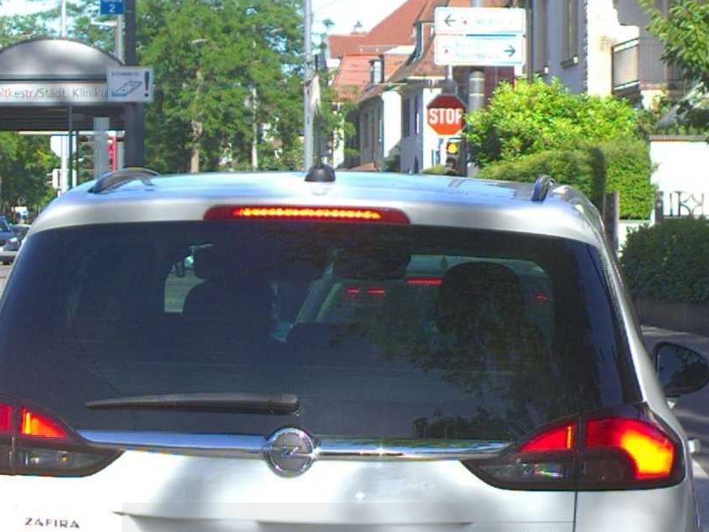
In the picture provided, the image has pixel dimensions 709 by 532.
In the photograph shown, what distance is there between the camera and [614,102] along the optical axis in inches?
2347

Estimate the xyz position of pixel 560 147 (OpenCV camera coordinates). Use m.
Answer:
(4.00, -2.29, 57.64)

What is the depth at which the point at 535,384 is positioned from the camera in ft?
20.7

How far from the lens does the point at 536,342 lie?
20.6 ft

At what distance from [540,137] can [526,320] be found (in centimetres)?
5072

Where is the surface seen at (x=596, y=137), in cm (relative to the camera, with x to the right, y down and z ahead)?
(465, -245, 5703)

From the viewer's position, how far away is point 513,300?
20.8 ft

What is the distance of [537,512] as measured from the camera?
6.25 m

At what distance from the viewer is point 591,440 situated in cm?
633

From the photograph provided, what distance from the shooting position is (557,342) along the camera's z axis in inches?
248

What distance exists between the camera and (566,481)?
6.17 metres

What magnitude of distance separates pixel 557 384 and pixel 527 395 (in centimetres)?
7

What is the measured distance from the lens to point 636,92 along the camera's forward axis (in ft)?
220

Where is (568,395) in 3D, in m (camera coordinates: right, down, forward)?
(0.45, 0.27, 6.27)
